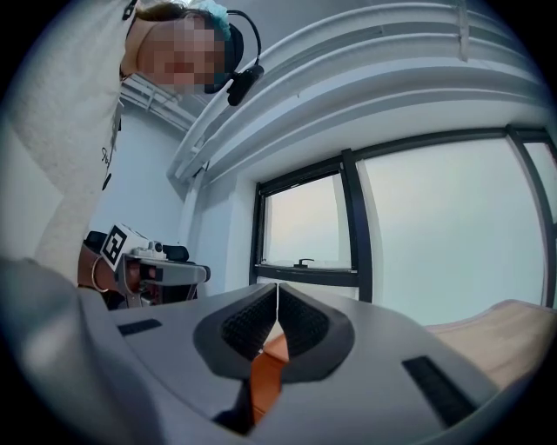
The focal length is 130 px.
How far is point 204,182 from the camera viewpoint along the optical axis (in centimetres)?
170.0

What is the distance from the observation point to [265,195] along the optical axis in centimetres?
136.8

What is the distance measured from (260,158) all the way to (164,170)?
1618 mm

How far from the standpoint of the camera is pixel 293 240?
110.6 cm

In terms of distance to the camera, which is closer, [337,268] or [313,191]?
[337,268]

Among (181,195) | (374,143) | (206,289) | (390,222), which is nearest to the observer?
(390,222)

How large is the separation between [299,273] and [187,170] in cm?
178.4

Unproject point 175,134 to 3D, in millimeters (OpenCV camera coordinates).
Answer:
(-1763, -1435, 1632)

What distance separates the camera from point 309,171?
1.095 meters

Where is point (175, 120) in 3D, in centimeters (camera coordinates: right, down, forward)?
(-148.8, -141.1, 130.1)

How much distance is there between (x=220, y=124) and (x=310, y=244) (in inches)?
90.09

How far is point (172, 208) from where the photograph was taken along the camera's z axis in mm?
1585

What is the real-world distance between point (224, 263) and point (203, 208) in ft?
3.254

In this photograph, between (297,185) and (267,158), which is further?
(297,185)

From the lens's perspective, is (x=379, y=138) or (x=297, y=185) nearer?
(x=379, y=138)

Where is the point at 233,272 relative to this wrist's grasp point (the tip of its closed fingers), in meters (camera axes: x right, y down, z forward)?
(-0.383, 0.404, 0.927)

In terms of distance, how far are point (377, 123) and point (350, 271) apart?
0.967 m

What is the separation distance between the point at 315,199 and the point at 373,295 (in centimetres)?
80.9

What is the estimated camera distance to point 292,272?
3.194 ft

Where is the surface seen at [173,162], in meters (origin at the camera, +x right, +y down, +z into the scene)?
(-1.304, -0.701, 1.277)

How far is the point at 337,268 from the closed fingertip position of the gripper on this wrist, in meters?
0.887

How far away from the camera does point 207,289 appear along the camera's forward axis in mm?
1113

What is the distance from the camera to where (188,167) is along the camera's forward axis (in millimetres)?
1406

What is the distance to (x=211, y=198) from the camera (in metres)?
1.526

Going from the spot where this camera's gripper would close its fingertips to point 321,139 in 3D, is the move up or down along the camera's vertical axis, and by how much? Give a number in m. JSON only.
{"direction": "up", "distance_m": 0.612}

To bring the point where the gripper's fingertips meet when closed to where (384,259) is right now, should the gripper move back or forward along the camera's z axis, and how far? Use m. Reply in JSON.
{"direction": "forward", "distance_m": 0.574}

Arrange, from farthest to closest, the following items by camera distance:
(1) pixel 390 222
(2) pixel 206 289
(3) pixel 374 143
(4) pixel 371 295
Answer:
(2) pixel 206 289 > (3) pixel 374 143 > (1) pixel 390 222 > (4) pixel 371 295
